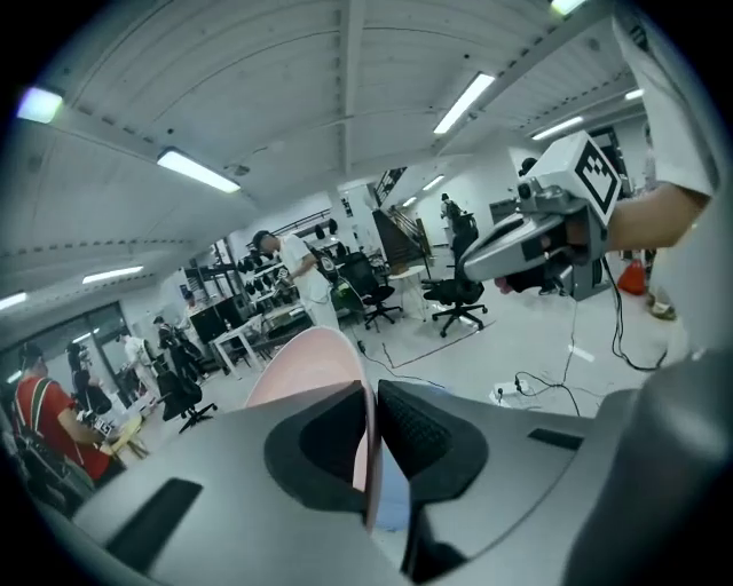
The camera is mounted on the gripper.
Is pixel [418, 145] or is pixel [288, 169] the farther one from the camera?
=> pixel [418, 145]
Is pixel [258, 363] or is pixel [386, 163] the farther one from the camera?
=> pixel [386, 163]
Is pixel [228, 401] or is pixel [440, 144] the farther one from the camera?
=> pixel [440, 144]
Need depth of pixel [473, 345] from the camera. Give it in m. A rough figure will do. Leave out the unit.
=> 1.5
